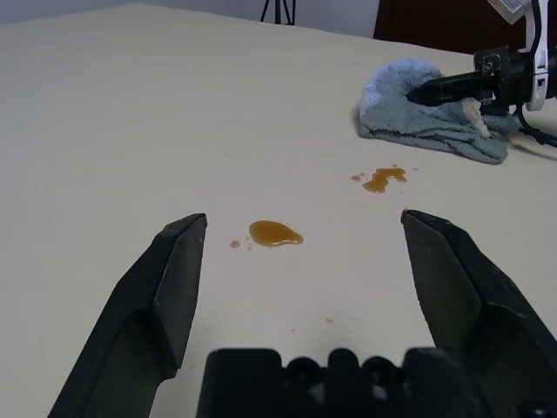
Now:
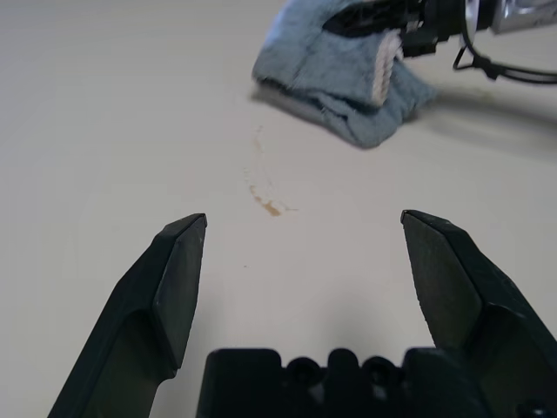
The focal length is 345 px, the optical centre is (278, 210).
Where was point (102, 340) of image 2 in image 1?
on the gripper
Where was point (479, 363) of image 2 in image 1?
on the gripper
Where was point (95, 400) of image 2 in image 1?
on the gripper
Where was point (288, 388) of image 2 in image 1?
on the gripper
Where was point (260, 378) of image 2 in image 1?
on the gripper
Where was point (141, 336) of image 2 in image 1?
on the gripper
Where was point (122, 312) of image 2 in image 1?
on the gripper
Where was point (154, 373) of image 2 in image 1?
on the gripper
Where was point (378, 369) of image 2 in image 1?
on the gripper
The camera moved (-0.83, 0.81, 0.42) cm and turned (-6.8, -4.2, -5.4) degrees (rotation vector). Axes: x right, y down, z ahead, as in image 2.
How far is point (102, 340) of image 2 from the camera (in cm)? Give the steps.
Same point in image 1: it moves with the camera, so can't triangulate
Depth ≈ 6.2 cm
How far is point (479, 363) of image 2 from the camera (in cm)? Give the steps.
Same point in image 1: it moves with the camera, so can't triangulate
Depth ≈ 8.4 cm
